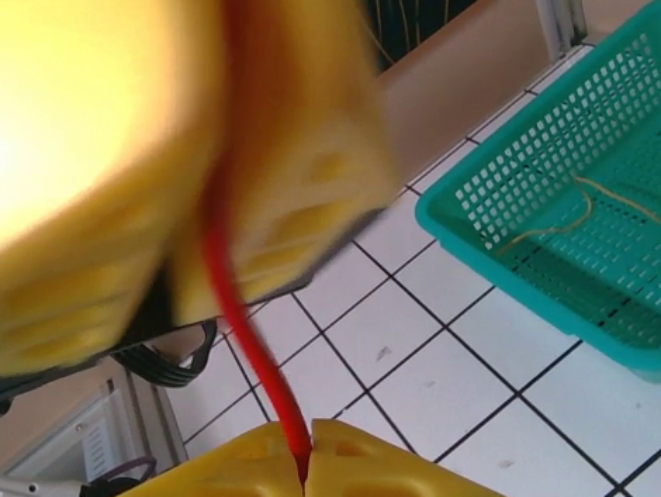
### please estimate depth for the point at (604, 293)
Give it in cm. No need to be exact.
50 centimeters.

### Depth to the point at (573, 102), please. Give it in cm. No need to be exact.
56 centimeters.

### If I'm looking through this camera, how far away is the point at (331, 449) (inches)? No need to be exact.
3 inches.

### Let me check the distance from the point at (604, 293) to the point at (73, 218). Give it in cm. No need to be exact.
53 centimeters.

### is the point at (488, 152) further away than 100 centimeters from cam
No.

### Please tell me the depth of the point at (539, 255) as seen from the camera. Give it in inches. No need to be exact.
22 inches.

